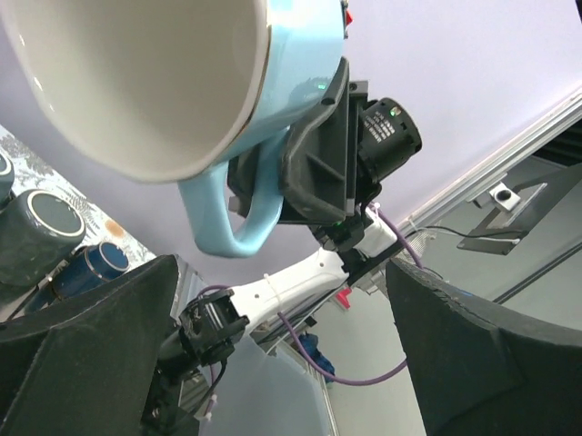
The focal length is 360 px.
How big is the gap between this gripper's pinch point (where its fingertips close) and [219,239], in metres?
0.042

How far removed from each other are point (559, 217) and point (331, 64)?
3511 millimetres

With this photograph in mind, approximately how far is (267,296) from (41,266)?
0.287 metres

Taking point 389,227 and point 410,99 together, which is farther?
point 410,99

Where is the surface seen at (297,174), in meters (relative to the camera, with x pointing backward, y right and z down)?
(-0.146, 0.006, -0.019)

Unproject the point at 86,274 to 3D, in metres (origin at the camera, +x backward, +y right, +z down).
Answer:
(-0.451, -0.251, 0.068)

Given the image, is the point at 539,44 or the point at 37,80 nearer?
the point at 37,80

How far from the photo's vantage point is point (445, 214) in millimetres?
781

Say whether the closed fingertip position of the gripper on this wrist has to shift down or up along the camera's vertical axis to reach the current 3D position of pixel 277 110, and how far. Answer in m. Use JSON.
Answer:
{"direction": "up", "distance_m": 0.048}

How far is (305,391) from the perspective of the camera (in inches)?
34.48

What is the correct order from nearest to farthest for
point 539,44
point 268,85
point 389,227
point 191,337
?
point 268,85 → point 191,337 → point 389,227 → point 539,44

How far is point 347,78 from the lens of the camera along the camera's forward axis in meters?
0.213

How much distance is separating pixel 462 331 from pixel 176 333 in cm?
49.1

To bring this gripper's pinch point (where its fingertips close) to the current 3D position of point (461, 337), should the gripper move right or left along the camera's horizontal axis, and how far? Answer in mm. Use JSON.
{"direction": "right", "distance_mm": 44}

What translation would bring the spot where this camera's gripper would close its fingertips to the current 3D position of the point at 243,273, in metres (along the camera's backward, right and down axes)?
(-0.684, -0.093, 0.105)

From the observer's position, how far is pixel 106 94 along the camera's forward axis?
0.113 meters

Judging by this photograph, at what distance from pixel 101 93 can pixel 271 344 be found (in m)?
0.821

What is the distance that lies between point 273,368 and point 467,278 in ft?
8.685

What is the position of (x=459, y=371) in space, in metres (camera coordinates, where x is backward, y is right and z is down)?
(-0.086, 0.043, 0.037)

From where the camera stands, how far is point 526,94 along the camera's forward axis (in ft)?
2.385

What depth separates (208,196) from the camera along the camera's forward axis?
107mm

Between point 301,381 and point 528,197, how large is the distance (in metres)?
0.671

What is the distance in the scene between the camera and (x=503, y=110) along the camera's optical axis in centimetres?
73.5

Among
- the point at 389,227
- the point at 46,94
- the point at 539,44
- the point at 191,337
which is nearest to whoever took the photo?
the point at 46,94

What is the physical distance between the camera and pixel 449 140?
29.55 inches

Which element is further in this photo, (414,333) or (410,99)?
(410,99)

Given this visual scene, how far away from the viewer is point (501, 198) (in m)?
0.772
